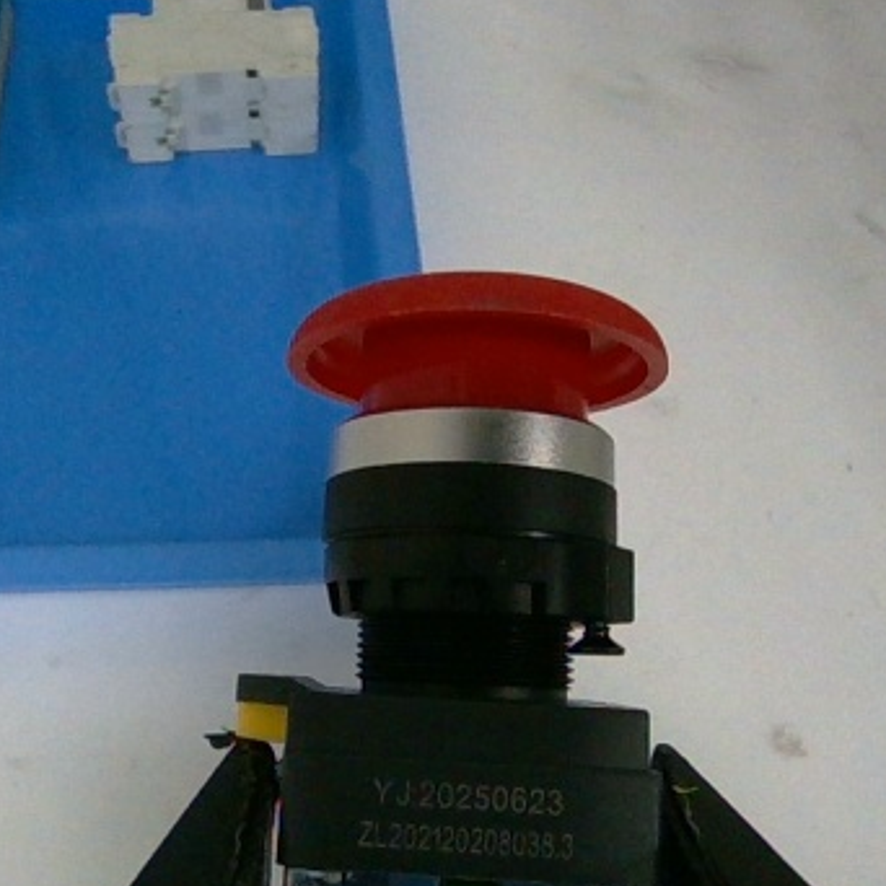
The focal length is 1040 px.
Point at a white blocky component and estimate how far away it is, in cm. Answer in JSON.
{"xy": [218, 68], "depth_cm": 37.1}
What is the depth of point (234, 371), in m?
0.35
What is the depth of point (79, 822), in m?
0.27
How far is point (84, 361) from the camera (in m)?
0.35
